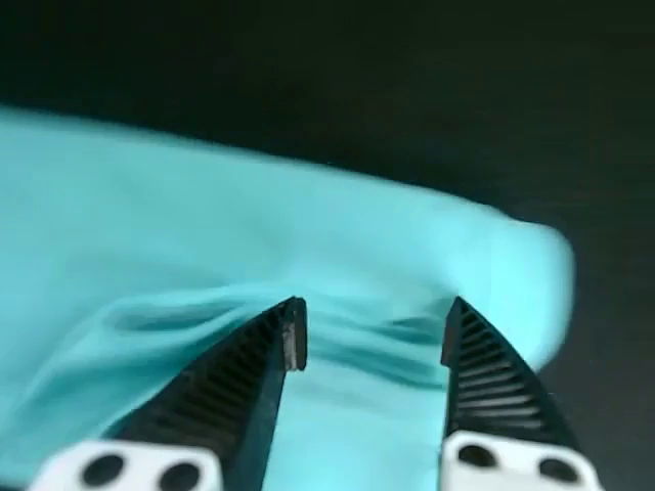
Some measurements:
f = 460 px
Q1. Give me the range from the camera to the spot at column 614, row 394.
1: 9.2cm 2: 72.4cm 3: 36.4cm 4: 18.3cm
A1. 4

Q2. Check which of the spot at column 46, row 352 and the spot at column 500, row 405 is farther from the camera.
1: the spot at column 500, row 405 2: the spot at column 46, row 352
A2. 2

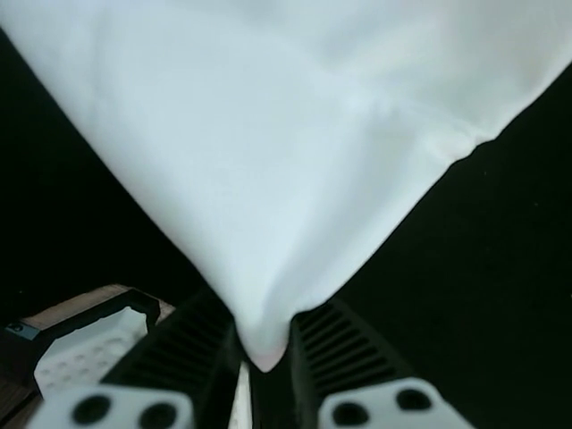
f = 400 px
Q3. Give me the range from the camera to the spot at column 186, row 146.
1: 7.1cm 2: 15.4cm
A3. 2

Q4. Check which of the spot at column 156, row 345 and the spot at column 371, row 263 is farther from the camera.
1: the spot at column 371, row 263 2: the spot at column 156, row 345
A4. 1

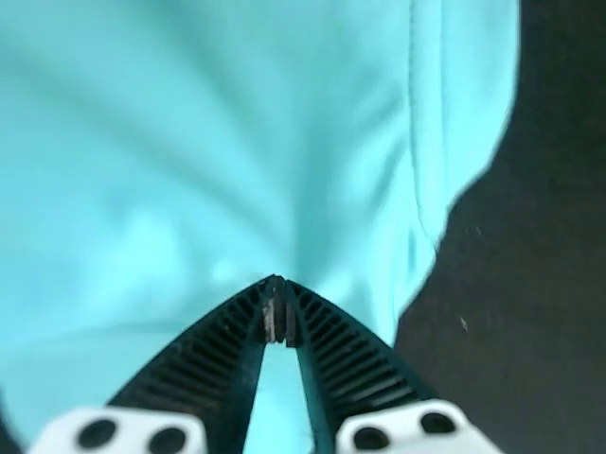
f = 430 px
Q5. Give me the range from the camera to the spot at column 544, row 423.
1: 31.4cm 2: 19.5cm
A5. 2

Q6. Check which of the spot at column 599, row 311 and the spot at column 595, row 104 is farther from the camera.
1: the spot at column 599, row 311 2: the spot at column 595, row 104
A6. 1

